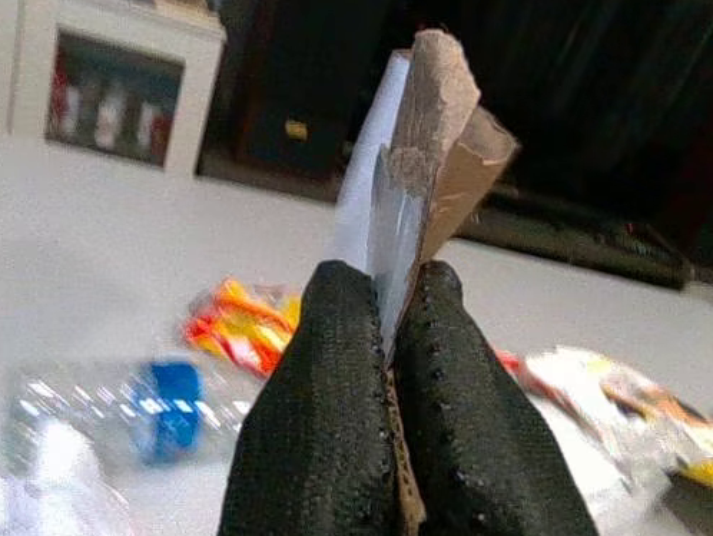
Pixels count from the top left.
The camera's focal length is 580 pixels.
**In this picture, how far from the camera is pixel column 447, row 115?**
About 3.3 in from the camera.

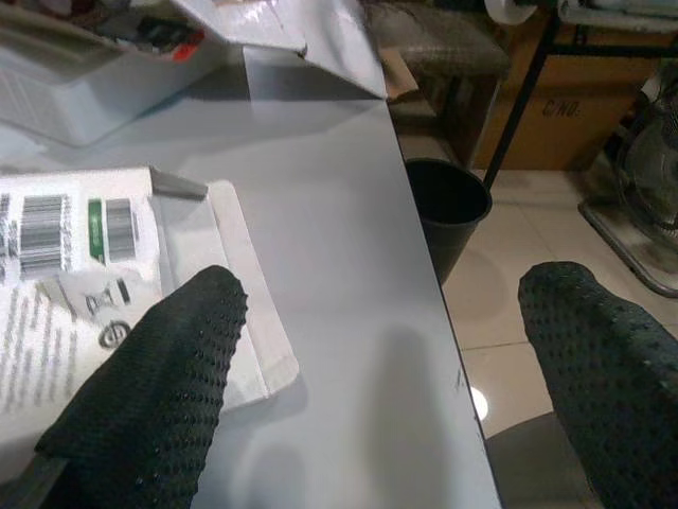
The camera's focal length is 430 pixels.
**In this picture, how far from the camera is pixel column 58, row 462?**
About 2.0 in from the camera.

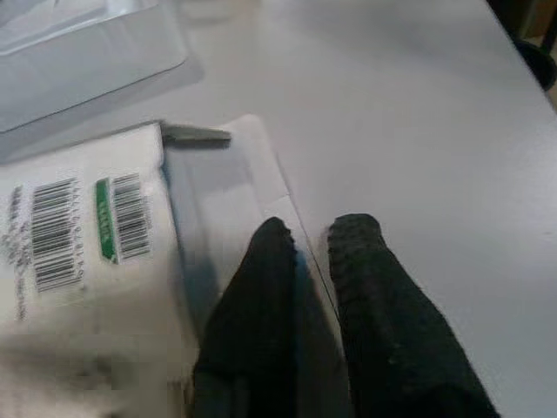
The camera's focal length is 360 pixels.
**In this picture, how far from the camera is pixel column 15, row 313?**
About 3.4 in from the camera.

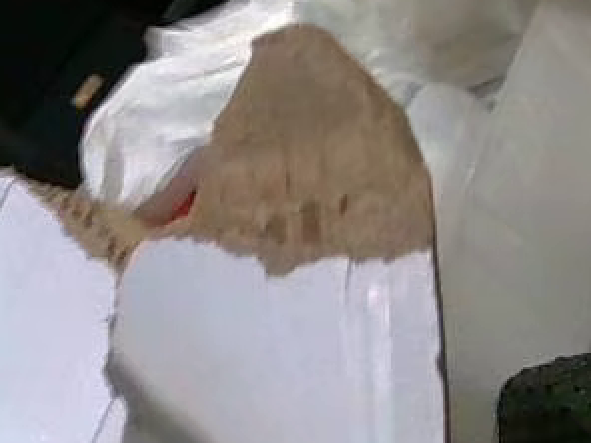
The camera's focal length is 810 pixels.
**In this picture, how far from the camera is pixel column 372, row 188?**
About 3.1 in from the camera.

